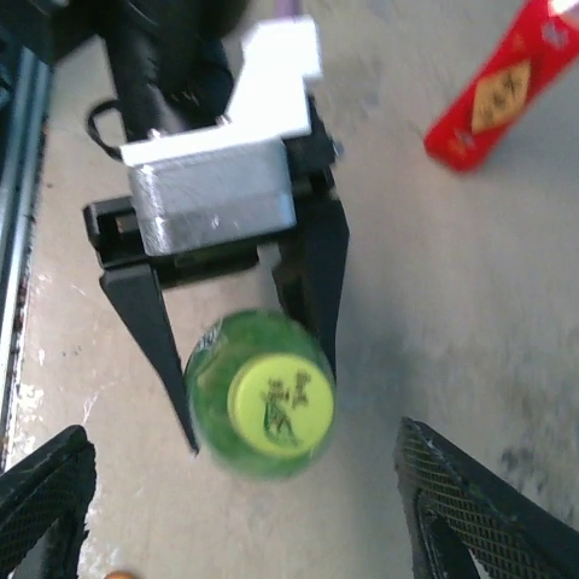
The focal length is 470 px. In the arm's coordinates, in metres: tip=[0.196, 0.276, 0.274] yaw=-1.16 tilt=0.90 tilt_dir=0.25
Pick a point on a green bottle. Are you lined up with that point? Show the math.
Green bottle: at (257, 374)
Spot straight below the gripper: (178, 474)
Gap right in the image ~ 0.011 m
Gap up in the image ~ 0.023 m
Image right, in the arm's axes = (cos(yaw), sin(yaw)) = (cos(-1.16), sin(-1.16)) = (0.399, -0.917)
Image up, in the arm's axes = (-sin(yaw), cos(yaw)) = (0.917, 0.399)
Move = gap right * image right + gap up * image up = 0.011 * (0.399, -0.917) + 0.023 * (0.917, 0.399) = (0.025, -0.001) m
Target = tip + move = (0.196, 0.276) + (0.025, -0.001) = (0.221, 0.275) m
Distance to move = sqrt(0.025**2 + (-0.001)**2) = 0.025 m
Lined up (within 0.02 m)? 0.025 >= 0.02, so no
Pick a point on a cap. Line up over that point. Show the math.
Cap: at (281, 395)
Spot straight below the gripper: (178, 474)
Gap right in the image ~ 0.017 m
Gap up in the image ~ 0.017 m
Image right, in the arm's axes = (cos(yaw), sin(yaw)) = (cos(-1.16), sin(-1.16)) = (0.399, -0.917)
Image up, in the arm's axes = (-sin(yaw), cos(yaw)) = (0.917, 0.399)
Move = gap right * image right + gap up * image up = 0.017 * (0.399, -0.917) + 0.017 * (0.917, 0.399) = (0.022, -0.009) m
Target = tip + move = (0.196, 0.276) + (0.022, -0.009) = (0.218, 0.267) m
Distance to move = sqrt(0.022**2 + (-0.009)**2) = 0.024 m
Lined up to begin with (within 0.02 m)? 0.024 >= 0.02, so no
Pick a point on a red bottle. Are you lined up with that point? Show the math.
Red bottle: at (553, 30)
Spot straight below the gripper: (178, 474)
Gap right in the image ~ 0.246 m
Gap up in the image ~ 0.292 m
Image right, in the arm's axes = (cos(yaw), sin(yaw)) = (cos(-1.16), sin(-1.16)) = (0.399, -0.917)
Image up, in the arm's axes = (-sin(yaw), cos(yaw)) = (0.917, 0.399)
Move = gap right * image right + gap up * image up = 0.246 * (0.399, -0.917) + 0.292 * (0.917, 0.399) = (0.366, -0.109) m
Target = tip + move = (0.196, 0.276) + (0.366, -0.109) = (0.562, 0.167) m
Distance to move = sqrt(0.366**2 + (-0.109)**2) = 0.382 m
Lined up (within 0.02 m)? 0.382 >= 0.02, so no
